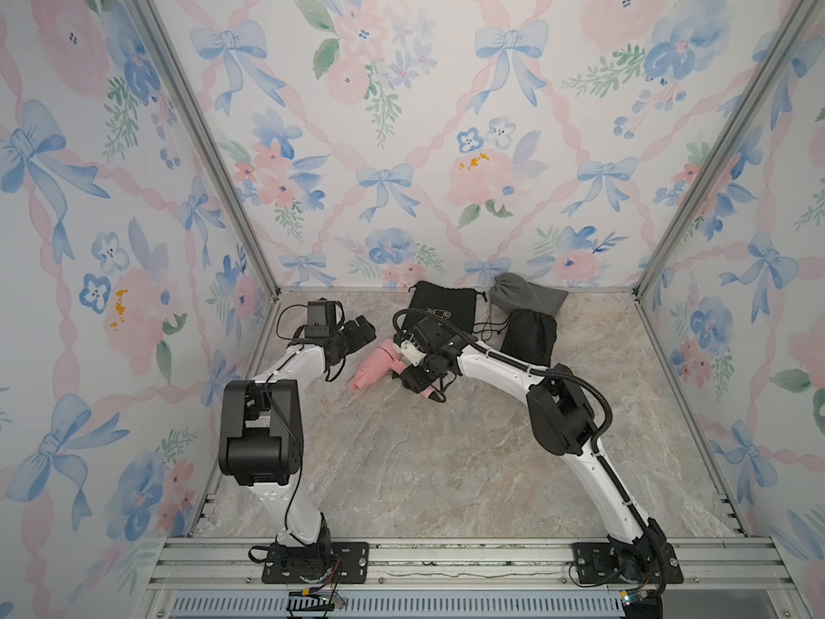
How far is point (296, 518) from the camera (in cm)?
58.8
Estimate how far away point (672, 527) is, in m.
0.81
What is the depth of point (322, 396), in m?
0.99
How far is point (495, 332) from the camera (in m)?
1.12
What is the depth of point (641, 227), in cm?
108.8
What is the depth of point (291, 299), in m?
1.21
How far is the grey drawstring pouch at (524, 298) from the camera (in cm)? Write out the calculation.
True size ≈ 20.7 cm
Opposite edges: (491, 287), (558, 309)
Size in the image = √((558 − 491)² + (309 − 287)²) = 71 px
Focal length ≈ 380 px
Distance = focal length × true size / size in the image = 380 × 20.7 / 71 = 110.8 cm
